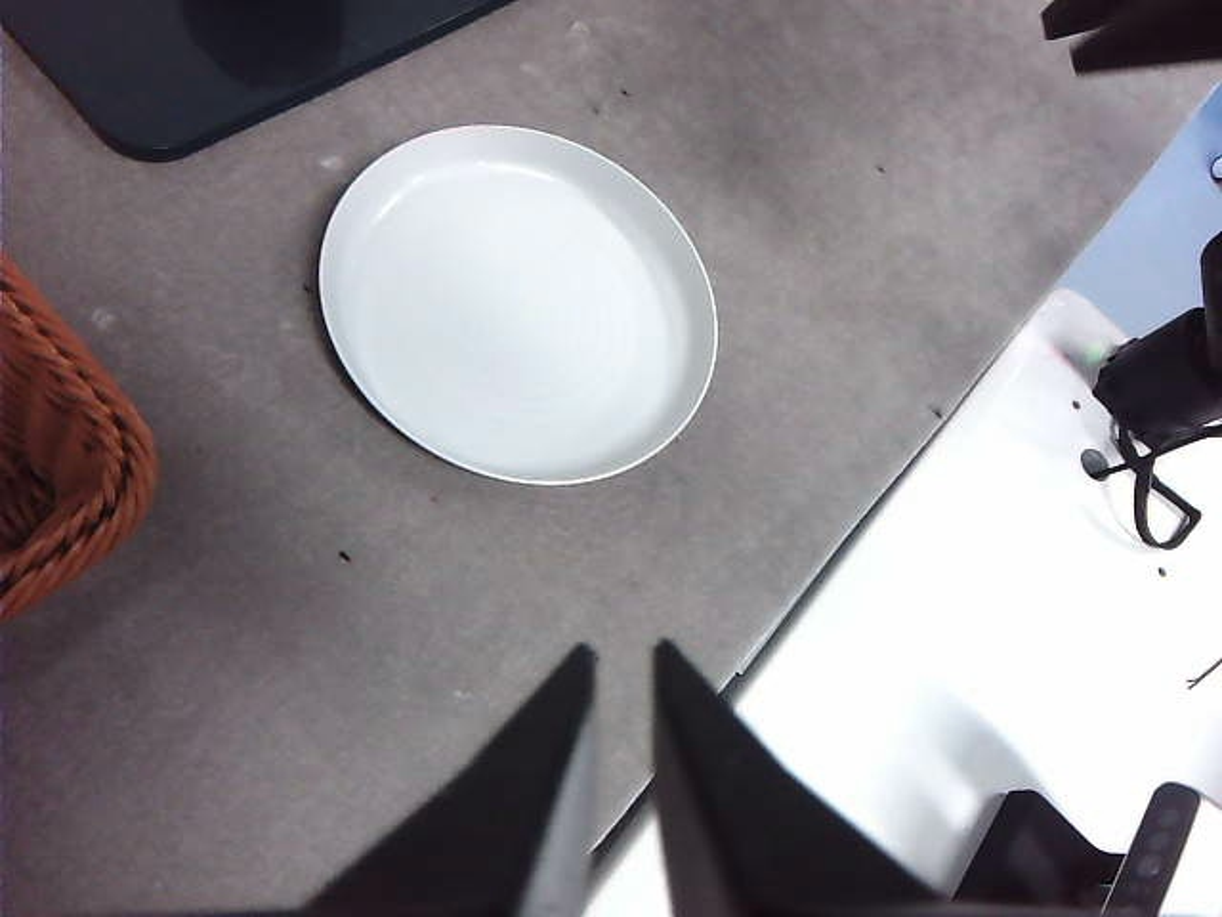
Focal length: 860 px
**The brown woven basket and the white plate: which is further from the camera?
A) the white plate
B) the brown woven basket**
A)

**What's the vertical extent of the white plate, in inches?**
0.6 inches

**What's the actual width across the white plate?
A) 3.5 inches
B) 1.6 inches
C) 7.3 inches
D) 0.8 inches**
C)

